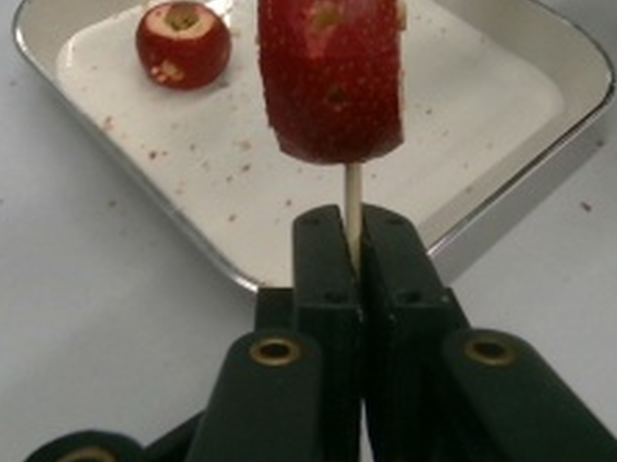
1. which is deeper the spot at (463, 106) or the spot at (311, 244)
The spot at (463, 106).
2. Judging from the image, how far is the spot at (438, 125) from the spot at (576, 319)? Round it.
7 centimeters.
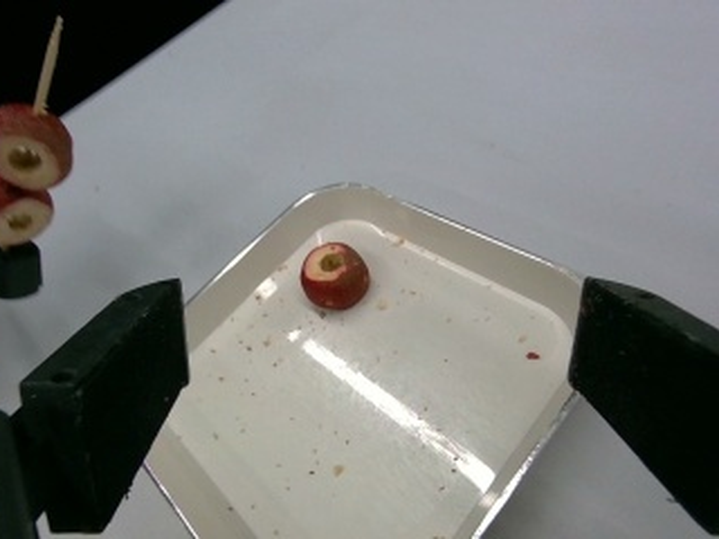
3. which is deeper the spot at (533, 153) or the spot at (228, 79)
The spot at (228, 79).
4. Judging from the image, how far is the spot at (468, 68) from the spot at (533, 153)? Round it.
9 centimeters.
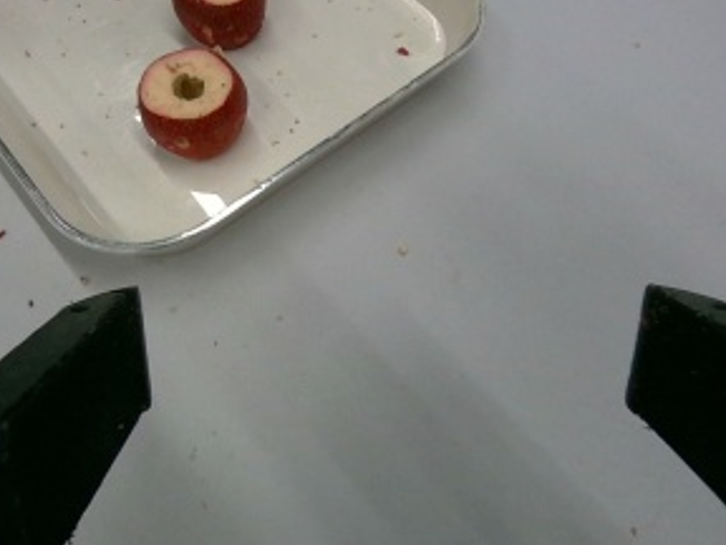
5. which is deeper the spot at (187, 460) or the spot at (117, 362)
The spot at (187, 460).
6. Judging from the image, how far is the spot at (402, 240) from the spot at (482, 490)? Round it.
7 centimeters.
